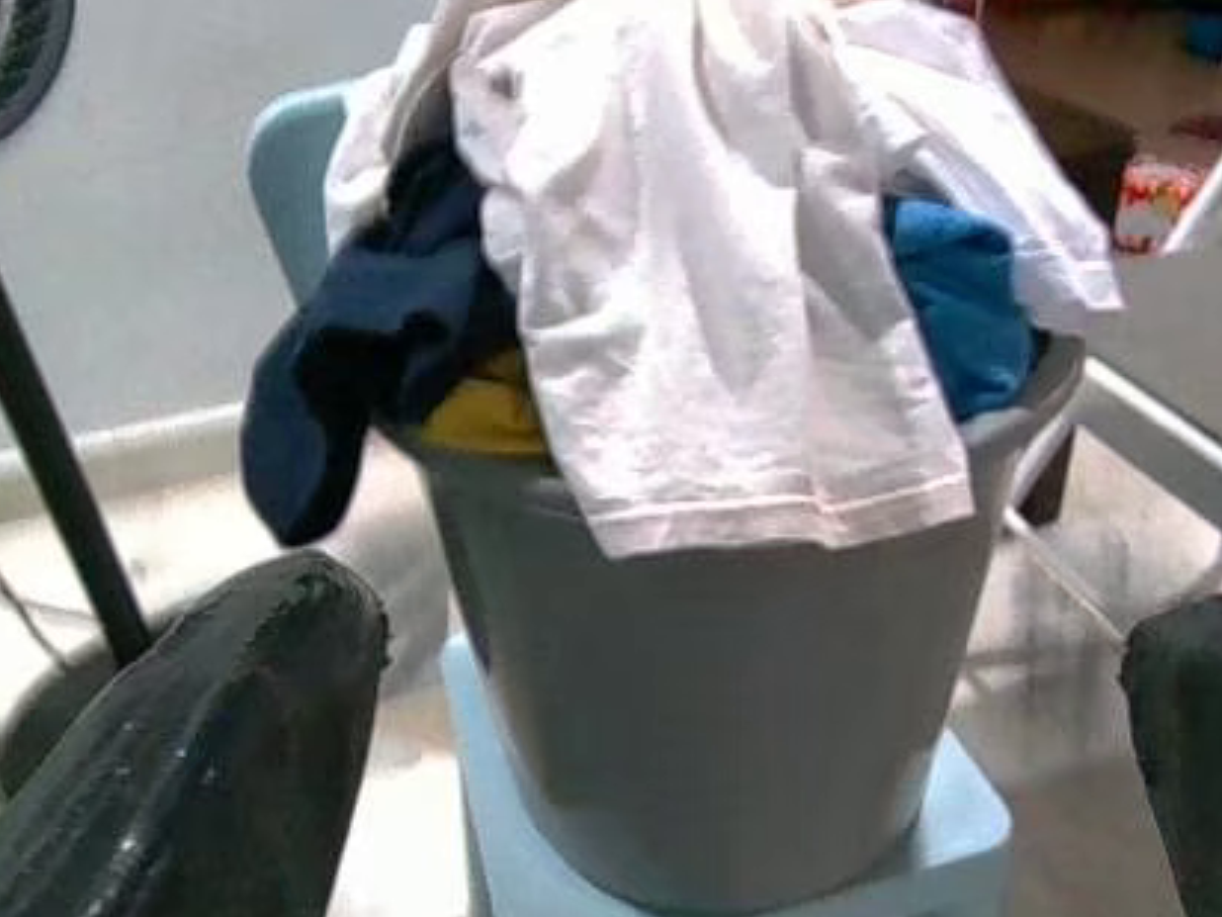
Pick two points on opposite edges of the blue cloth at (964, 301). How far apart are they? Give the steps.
True size: about 7.6 cm
Edges: (940, 202), (991, 407)
Apparent size = sqrt((991 - 940)^2 + (407 - 202)^2) = 211 px
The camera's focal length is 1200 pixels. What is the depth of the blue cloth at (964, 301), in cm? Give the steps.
Depth = focal length * true size / apparent size = 1200 * 7.6 / 211 = 43.2 cm
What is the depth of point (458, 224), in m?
0.448
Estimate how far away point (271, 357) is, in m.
0.439
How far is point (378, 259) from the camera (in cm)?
45.2
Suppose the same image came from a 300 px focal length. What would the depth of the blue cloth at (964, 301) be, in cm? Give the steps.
Depth = focal length * true size / apparent size = 300 * 7.6 / 211 = 10.8 cm
